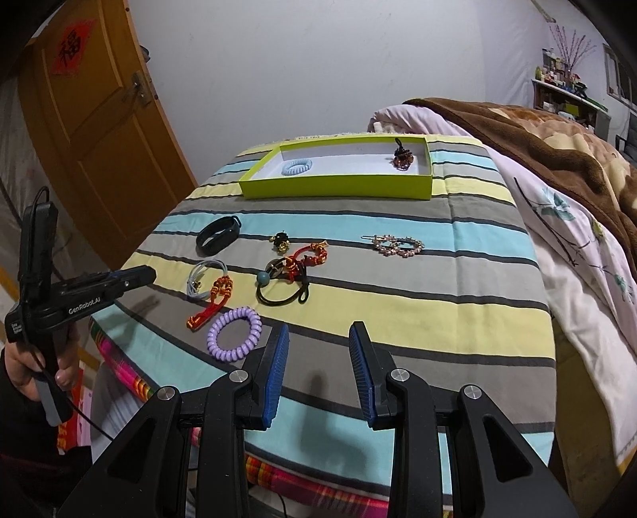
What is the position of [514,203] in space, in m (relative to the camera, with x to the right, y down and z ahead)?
(0.257, -0.083, 0.235)

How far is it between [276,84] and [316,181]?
46.02 inches

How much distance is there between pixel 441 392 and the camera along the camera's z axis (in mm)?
71

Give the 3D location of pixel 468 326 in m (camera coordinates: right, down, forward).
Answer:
(0.116, 0.045, 0.158)

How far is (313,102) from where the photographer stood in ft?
3.775

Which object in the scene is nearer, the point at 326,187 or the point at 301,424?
the point at 301,424

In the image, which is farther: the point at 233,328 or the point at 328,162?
the point at 328,162

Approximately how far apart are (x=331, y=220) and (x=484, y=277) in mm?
180

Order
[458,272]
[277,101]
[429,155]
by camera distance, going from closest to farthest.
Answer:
[458,272] → [429,155] → [277,101]

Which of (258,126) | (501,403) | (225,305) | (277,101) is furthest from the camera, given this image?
(258,126)

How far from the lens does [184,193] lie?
1.056 meters

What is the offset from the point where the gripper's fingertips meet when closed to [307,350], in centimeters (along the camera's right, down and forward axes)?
(-0.9, 2.6, 4.9)

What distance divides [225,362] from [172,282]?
153mm

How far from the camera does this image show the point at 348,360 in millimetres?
166

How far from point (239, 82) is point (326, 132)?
0.596 metres

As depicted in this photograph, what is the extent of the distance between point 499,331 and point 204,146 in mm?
1543

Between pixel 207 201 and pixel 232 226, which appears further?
pixel 207 201

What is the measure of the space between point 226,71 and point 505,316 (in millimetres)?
1482

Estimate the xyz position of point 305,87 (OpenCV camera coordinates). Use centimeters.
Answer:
(-6.5, -98.8, 108.1)

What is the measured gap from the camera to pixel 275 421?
5.61 inches

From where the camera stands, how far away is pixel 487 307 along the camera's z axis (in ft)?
0.531

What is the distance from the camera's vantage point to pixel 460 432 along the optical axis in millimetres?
55

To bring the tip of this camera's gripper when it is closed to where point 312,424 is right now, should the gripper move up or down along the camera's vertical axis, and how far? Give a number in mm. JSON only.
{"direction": "down", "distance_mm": 66}

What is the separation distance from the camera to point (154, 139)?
82.7cm

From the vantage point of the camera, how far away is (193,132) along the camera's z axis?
1.140 metres

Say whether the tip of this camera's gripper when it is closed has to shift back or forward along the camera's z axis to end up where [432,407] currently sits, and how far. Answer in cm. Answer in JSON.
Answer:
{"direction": "back", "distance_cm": 6.9}

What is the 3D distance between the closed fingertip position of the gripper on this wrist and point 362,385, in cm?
5.0
